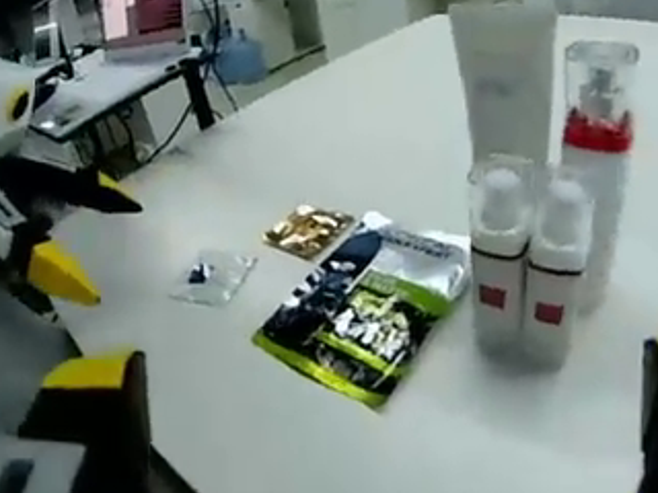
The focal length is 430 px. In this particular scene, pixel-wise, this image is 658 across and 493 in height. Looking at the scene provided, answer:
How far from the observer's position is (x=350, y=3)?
258.8 cm

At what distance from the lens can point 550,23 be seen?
0.170m

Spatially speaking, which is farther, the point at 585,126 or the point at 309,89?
the point at 309,89

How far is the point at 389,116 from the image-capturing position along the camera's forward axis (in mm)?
556

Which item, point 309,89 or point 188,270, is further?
point 309,89

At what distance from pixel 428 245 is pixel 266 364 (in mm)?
154

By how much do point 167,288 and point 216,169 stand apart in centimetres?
22.2

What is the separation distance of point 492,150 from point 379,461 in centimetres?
18.5

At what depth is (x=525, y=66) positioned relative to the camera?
187 millimetres

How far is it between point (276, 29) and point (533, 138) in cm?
385.7

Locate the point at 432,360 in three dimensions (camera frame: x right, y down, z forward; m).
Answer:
(0.061, 0.072, 0.255)

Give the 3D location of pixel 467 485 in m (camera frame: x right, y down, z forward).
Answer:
(0.063, 0.125, 0.186)

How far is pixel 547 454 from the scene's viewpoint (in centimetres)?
18.3

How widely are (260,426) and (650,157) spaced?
42.1 centimetres

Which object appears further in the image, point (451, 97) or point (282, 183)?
point (451, 97)

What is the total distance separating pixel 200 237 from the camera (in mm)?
429

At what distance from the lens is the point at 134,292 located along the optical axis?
378mm

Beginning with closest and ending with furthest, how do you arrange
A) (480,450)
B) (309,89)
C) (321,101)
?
(480,450) < (321,101) < (309,89)

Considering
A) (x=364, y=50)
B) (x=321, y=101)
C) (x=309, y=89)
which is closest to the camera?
(x=321, y=101)

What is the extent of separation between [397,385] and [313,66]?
3.614 metres

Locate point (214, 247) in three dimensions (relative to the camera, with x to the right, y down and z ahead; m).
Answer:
(-0.110, 0.004, 0.408)

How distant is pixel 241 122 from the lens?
671 mm

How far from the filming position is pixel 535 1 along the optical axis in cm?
181.2
